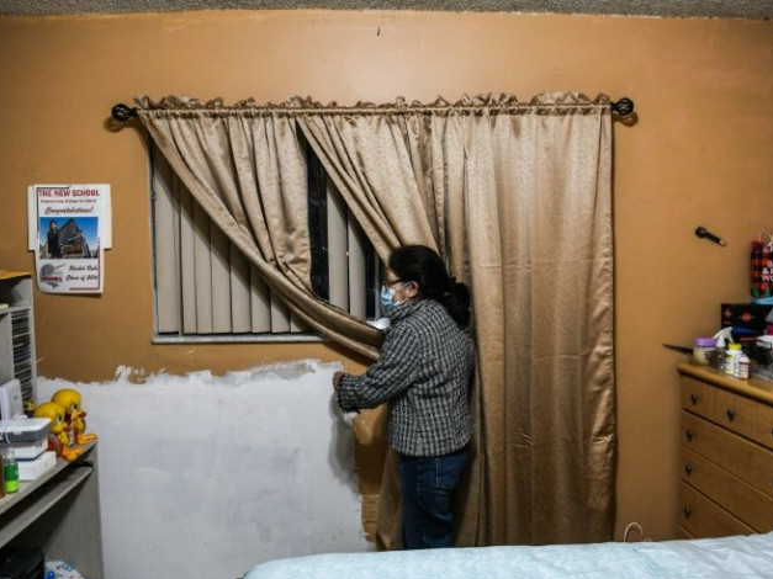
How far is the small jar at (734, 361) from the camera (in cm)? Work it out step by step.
Edges: (735, 342), (730, 375)
True span ≈ 12.2 cm
Apparent span = √((735 − 730)² + (375 − 342)²) = 33 px
Focal length ≈ 550 px
Distance from the camera = focal length × true span / apparent span = 550 × 12.2 / 33 = 203.3 cm
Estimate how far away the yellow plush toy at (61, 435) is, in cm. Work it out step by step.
Edges: (44, 402), (76, 459)
True span ≈ 23.9 cm
Apparent span = √((76 − 44)² + (459 − 402)²) = 65 px
Distance from the camera = focal length × true span / apparent span = 550 × 23.9 / 65 = 202.2 cm
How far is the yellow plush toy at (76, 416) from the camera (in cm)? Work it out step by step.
Edges: (61, 389), (88, 442)
True span ≈ 23.2 cm
Apparent span = √((88 − 61)² + (442 − 389)²) = 59 px
Distance from the camera = focal length × true span / apparent span = 550 × 23.2 / 59 = 216.3 cm
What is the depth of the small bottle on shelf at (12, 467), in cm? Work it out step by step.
Edges: (10, 447), (11, 493)
True span ≈ 14.7 cm
Apparent span = √((11 − 10)² + (493 − 447)²) = 46 px
Distance from the camera = focal length × true span / apparent span = 550 × 14.7 / 46 = 175.8 cm
